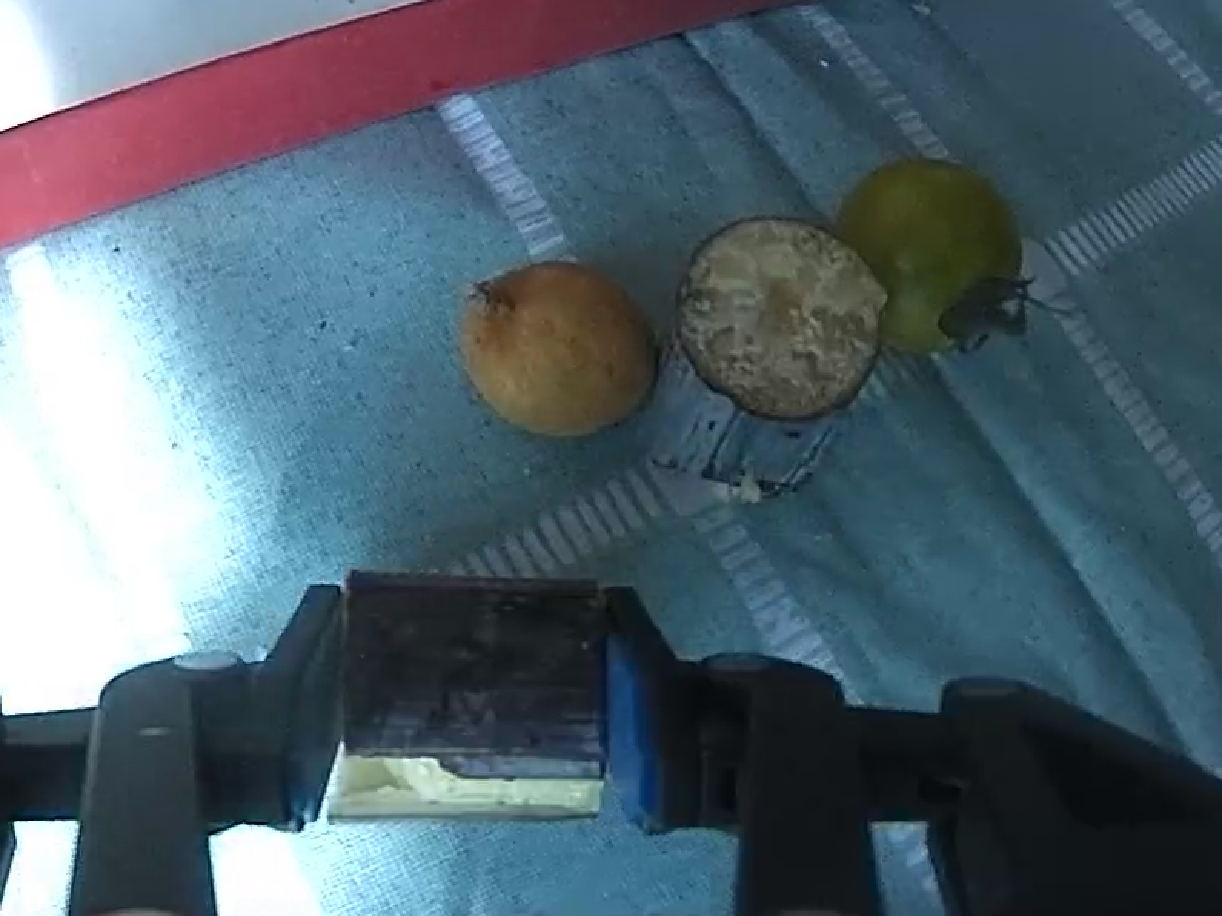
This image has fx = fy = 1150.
Operator: Were this image turned on its side counterclockwise, would the dark-skinned eggplant chunk be shown above or below the green tomato at pixel (933, 251)?
Robot: below
Operator: If this image were mirrored left-to-right, would the green tomato at pixel (933, 251) then be to the left or right of the brown longan?
Robot: left
Operator: Scanning this photo from top to bottom, which do you reach first, the dark-skinned eggplant chunk or the green tomato at pixel (933, 251)?
Robot: the green tomato
Operator: Which side edge of the image is the red tray at pixel (423, 51) close to, right or left?
Robot: left
Operator: To lose sight of the checked teal cloth at pixel (1207, 589) as quickly as possible by panning, which way should the camera go, right or left?
Robot: left
